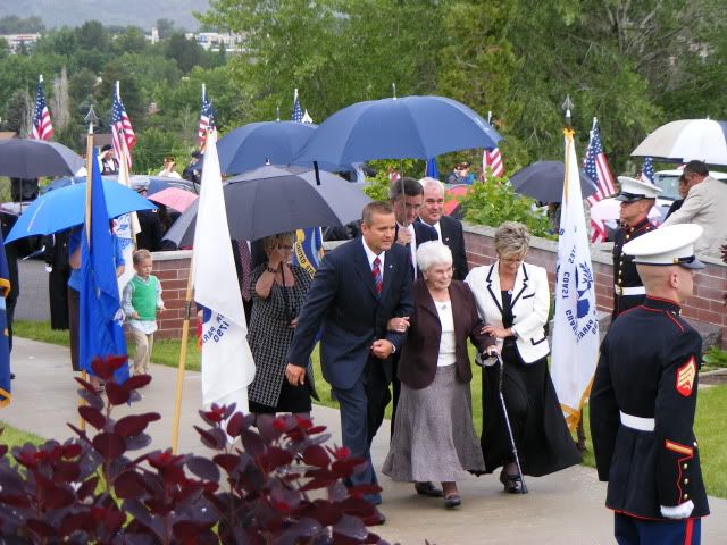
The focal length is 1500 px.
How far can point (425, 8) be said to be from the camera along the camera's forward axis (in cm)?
4059

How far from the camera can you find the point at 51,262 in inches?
604

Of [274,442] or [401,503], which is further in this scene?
[401,503]

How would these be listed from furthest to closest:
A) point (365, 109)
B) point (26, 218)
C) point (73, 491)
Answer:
point (26, 218)
point (365, 109)
point (73, 491)

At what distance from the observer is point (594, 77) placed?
1513 inches

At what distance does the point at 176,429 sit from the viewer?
8000 mm

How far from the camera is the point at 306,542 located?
3.74 m

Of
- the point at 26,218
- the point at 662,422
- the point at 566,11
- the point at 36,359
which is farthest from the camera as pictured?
the point at 566,11

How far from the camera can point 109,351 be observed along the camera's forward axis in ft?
33.8

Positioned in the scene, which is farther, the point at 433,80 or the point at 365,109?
the point at 433,80

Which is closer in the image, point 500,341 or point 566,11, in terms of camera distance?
point 500,341

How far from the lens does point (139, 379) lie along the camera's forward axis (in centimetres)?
415

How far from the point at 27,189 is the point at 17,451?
65.8 feet

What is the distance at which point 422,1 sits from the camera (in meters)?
40.8

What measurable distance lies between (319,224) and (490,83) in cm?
2627

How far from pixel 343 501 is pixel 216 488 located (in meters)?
0.35

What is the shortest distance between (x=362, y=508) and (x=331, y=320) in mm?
4860

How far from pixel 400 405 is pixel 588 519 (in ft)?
4.25

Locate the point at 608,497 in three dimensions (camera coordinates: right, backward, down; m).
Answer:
(0.98, -5.98, 0.90)

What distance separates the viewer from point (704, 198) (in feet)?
42.4

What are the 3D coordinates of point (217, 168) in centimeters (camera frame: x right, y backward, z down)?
(-84, -866, -60)

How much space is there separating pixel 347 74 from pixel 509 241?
34623mm

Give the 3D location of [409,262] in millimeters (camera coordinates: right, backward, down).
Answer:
(269, -8758, -56)
